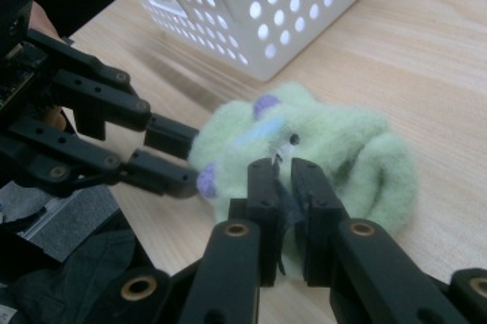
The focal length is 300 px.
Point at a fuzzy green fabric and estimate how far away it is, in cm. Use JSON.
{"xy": [287, 124], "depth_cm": 10.9}
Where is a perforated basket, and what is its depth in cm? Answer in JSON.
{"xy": [253, 34], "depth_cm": 18.6}
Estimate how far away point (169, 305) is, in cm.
5.3
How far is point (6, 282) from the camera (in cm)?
41.5
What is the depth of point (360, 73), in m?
0.192
